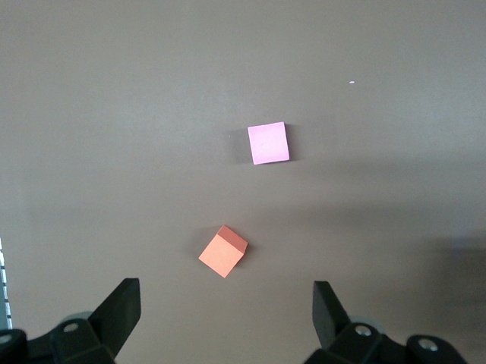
the loose orange block at pixel x=223, y=250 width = 63 millimetres
distance camera to the loose pink block at pixel x=268, y=143 = 485 millimetres
the loose orange block at pixel x=223, y=250 camera depth = 520 millimetres
